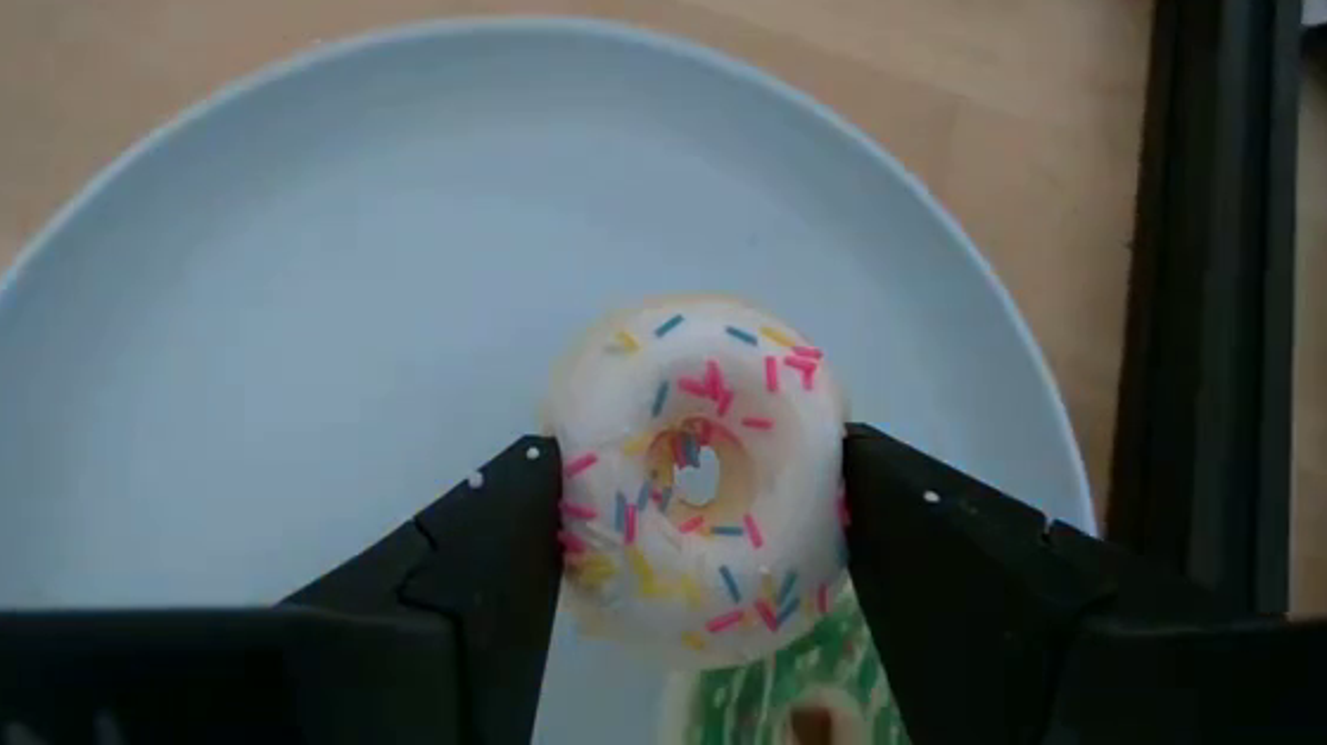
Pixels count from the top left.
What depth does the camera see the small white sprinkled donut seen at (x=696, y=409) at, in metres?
0.094 metres
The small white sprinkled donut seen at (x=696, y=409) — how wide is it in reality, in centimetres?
3.3 centimetres
